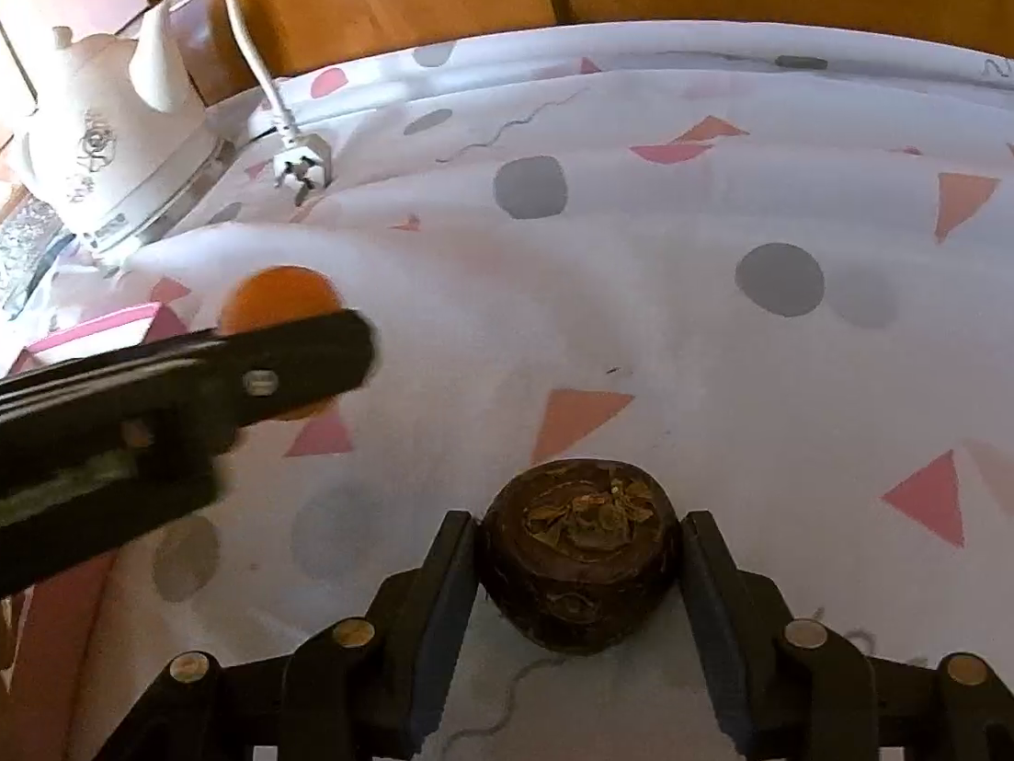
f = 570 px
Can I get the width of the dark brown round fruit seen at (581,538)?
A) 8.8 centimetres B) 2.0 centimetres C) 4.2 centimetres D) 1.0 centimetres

C)

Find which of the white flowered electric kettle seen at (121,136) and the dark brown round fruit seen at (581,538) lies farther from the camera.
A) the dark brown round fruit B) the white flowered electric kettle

B)

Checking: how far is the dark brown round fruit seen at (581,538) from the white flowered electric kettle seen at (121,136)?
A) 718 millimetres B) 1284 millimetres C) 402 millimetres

C)

